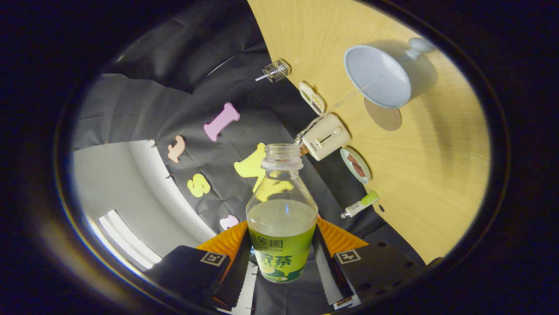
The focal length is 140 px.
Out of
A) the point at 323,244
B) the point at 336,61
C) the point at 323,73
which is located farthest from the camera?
the point at 323,73

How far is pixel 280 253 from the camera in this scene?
85 mm

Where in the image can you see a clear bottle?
(281, 227)

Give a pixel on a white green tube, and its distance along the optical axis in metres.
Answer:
(360,204), 0.560 metres

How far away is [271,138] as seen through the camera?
814 mm

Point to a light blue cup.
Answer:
(377, 76)

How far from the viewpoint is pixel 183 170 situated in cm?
98.4

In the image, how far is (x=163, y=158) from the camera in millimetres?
1056

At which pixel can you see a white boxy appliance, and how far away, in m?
(325, 136), 0.458 m

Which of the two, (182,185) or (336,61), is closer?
(336,61)

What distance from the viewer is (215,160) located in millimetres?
916

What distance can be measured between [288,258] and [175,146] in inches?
52.64

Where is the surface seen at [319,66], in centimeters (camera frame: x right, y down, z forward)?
(11.5, -34.8, 34.6)

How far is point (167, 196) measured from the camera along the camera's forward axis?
41.85 inches

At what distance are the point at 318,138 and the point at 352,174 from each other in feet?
1.511

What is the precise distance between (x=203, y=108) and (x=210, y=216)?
102.8cm

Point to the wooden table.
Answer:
(436, 183)

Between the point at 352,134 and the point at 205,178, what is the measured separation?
100.9 cm

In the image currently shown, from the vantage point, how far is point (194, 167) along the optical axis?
0.952m

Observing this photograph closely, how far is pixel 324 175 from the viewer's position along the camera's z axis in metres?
0.802

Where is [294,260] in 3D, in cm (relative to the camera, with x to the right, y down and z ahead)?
(0.9, 9.8, 8.9)

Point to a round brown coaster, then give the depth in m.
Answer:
(384, 116), 0.254 m

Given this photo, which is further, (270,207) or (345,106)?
(345,106)
